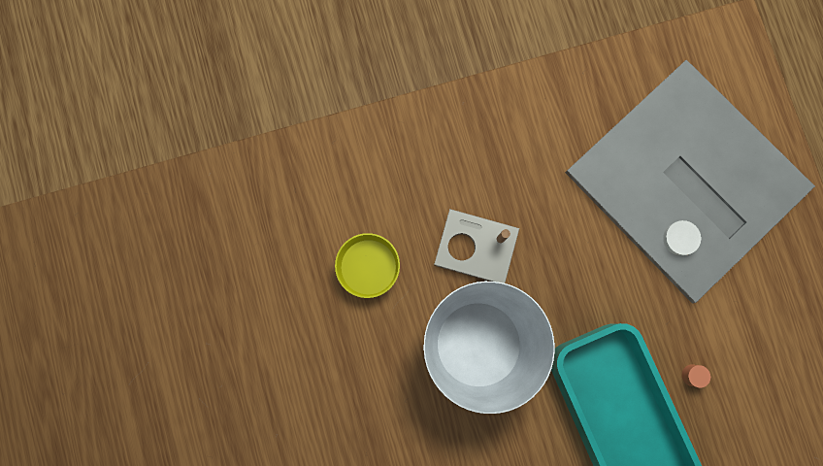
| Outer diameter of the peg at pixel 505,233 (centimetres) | 0.9 |
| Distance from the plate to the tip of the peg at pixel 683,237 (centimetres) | 1.1 |
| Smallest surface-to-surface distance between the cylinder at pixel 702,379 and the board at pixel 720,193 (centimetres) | 6.7 |
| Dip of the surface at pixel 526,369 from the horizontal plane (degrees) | 79 |
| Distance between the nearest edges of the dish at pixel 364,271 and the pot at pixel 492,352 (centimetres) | 6.0 |
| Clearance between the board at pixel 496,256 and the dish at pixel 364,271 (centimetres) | 3.8 |
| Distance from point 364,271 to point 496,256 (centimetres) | 14.6 |
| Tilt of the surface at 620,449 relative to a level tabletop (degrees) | 0 |
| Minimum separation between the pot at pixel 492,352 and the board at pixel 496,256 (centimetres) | 2.2 |
